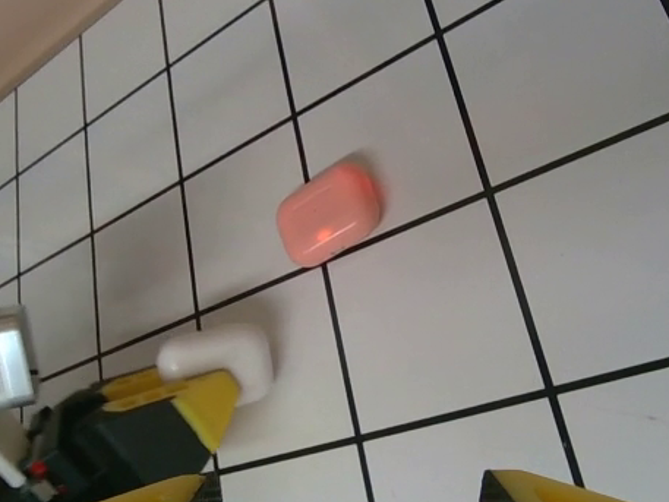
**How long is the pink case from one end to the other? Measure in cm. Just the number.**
6.0

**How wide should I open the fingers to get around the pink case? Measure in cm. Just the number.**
4.2

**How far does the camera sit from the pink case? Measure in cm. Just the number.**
30.8

